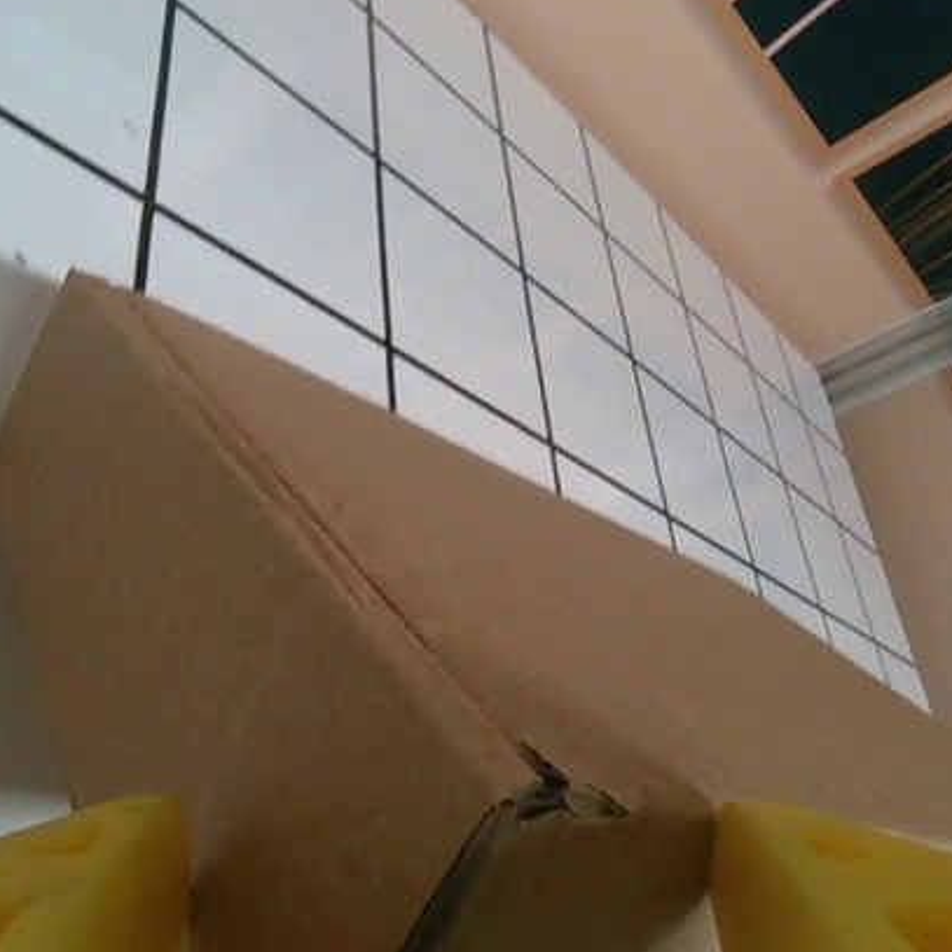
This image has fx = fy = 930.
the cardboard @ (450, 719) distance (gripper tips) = 0.7 inches
